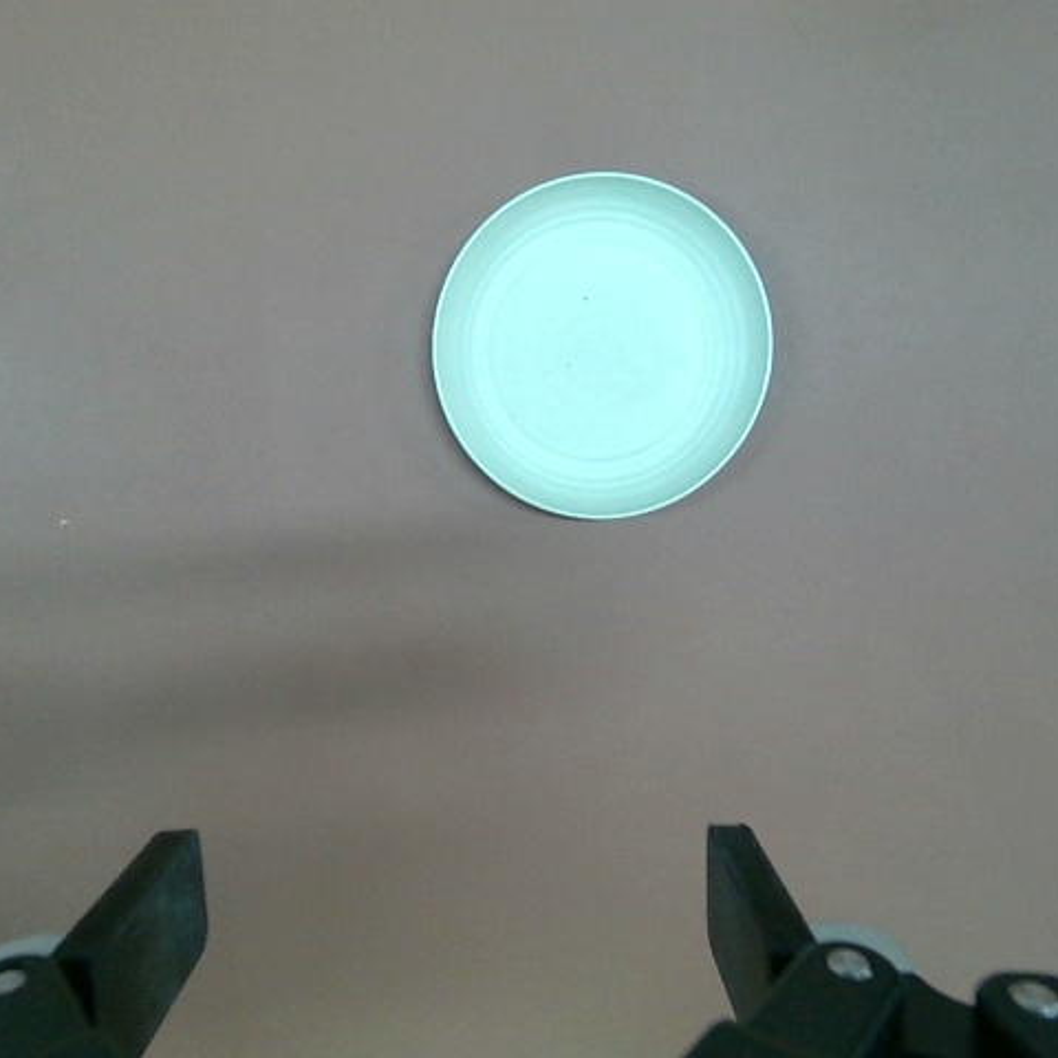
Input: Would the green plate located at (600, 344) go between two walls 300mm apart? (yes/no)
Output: Yes.
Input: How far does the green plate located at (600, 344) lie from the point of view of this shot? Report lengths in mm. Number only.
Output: 580
